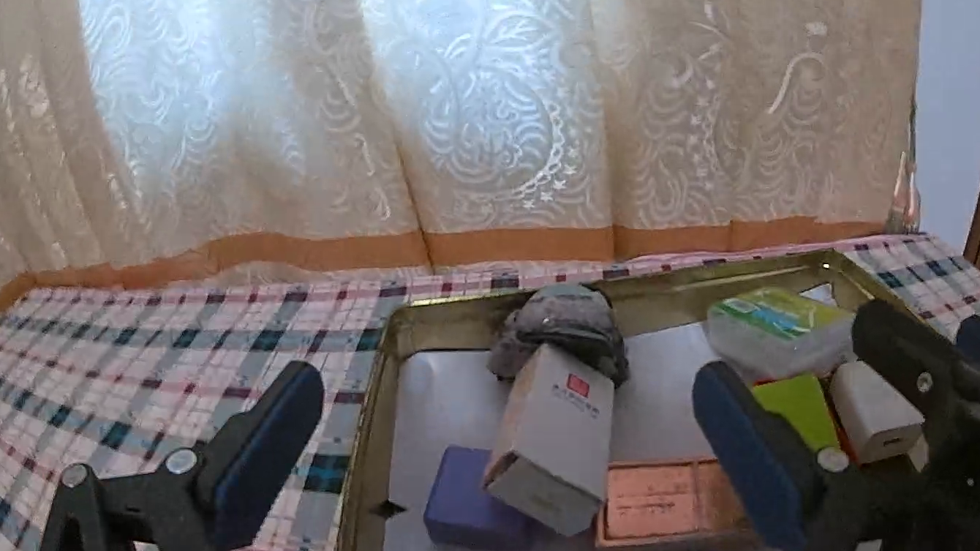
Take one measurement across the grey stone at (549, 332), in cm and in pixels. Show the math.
Actual size ~ 6.1 cm
Edges: (498, 330), (622, 336)
Size in the image = sqrt((622 - 498)**2 + (336 - 330)**2) = 124 px
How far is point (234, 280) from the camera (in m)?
0.35
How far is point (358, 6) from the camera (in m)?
0.26
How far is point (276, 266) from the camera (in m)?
0.36
